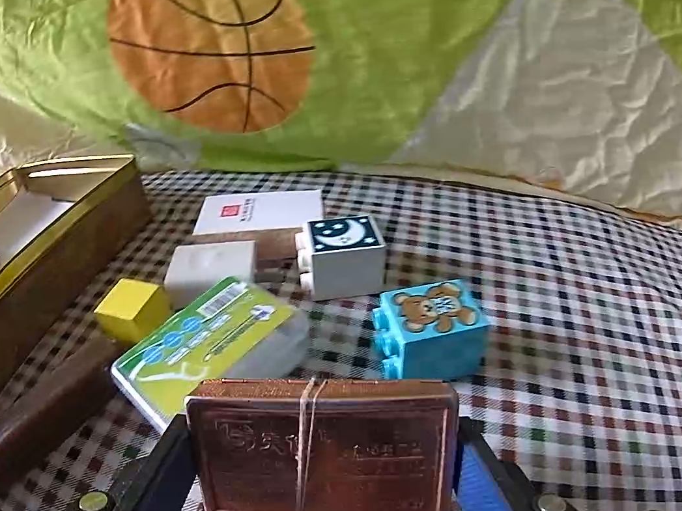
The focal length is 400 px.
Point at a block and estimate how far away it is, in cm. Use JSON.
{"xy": [342, 253], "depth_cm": 19.2}
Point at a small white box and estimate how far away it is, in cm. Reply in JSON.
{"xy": [202, 265], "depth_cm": 20.5}
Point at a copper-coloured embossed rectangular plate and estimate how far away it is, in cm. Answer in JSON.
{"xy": [382, 441], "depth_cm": 9.8}
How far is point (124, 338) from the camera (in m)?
0.177
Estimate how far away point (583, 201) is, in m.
0.269
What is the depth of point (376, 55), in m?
0.217
